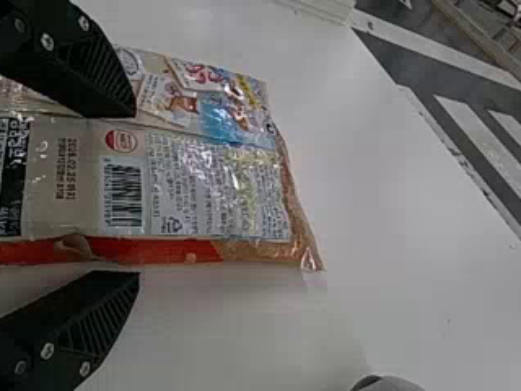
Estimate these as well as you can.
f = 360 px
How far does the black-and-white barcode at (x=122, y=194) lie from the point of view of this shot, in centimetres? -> 16.9 cm
